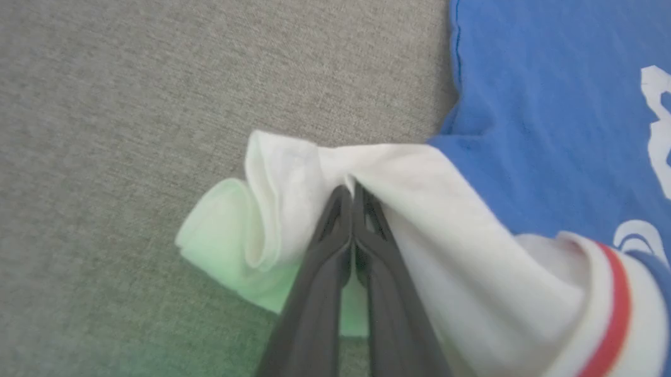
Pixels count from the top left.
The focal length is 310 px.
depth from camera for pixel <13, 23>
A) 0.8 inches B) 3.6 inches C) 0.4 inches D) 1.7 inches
B
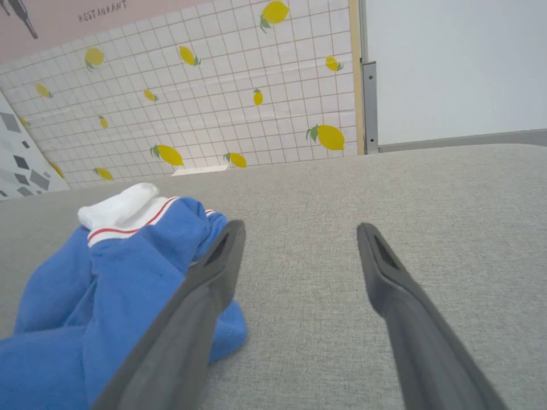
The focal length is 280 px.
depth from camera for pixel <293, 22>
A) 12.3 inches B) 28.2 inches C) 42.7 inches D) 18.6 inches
B
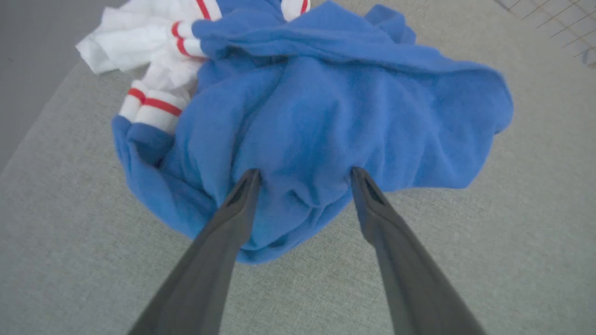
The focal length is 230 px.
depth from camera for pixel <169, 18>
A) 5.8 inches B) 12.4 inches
A
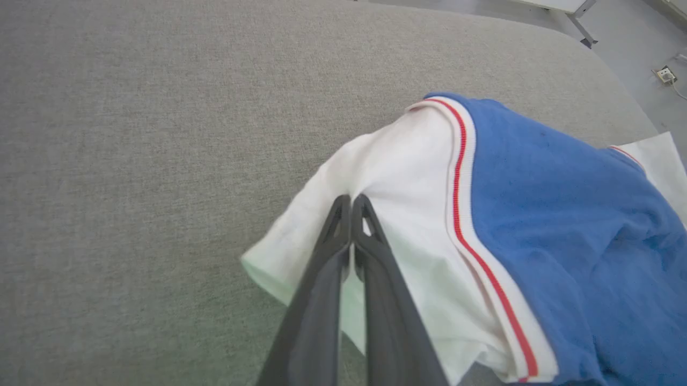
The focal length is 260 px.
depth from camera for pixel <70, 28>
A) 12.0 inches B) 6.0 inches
B
